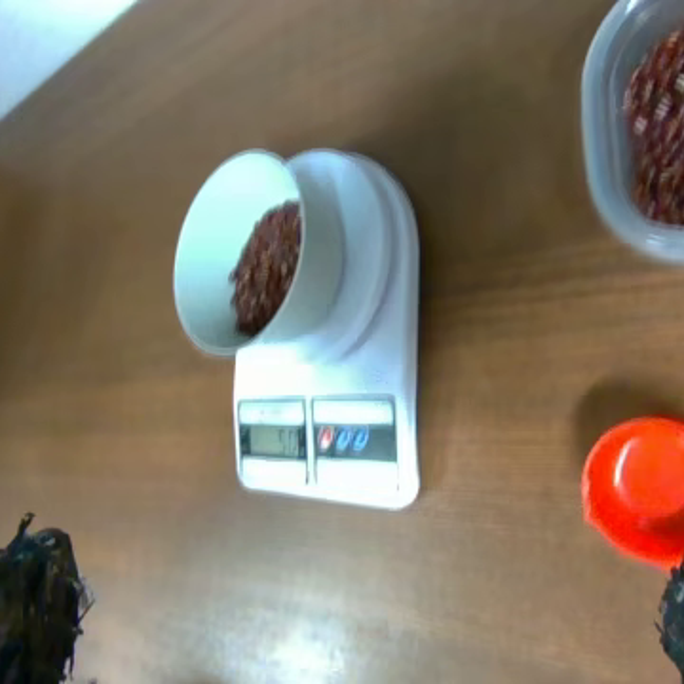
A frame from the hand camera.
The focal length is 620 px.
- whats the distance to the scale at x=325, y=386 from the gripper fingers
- approx. 30cm
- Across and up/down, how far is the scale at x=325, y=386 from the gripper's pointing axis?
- left 4cm / down 12cm
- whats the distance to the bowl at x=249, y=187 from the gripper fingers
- approx. 34cm
